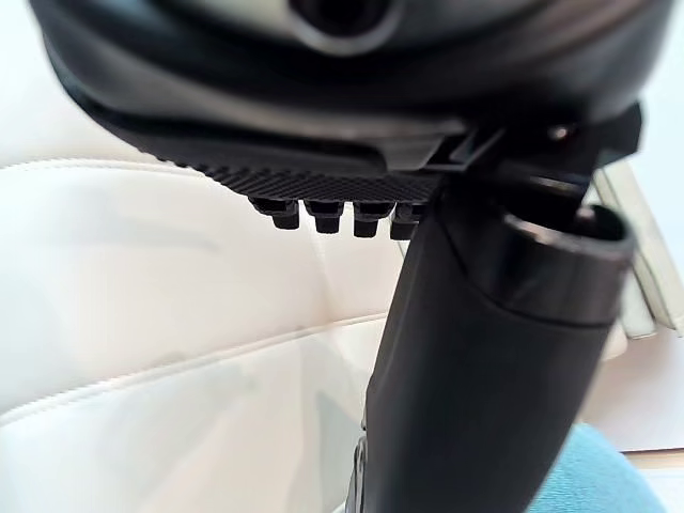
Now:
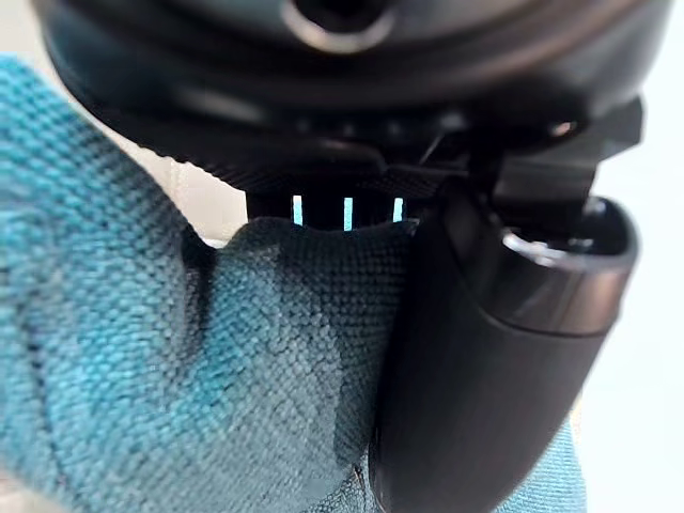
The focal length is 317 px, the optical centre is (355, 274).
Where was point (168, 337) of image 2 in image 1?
out of view
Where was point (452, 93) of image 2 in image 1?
on the gripper
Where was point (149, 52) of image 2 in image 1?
on the gripper
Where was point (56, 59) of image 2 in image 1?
on the gripper
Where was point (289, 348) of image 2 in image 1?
out of view
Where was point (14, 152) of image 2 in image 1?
out of view
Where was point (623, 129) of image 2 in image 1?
on the gripper
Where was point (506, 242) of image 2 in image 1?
moved
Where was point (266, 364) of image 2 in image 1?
out of view
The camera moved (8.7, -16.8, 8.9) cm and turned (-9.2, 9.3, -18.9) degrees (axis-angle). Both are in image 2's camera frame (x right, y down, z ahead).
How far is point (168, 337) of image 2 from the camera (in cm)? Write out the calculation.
Match in image 1: out of view, so can't triangulate
Depth by eye ~ 5.4 cm
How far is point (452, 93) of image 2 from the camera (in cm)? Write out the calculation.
Match in image 1: it moves with the camera, so can't triangulate
Depth by eye ~ 4.5 cm
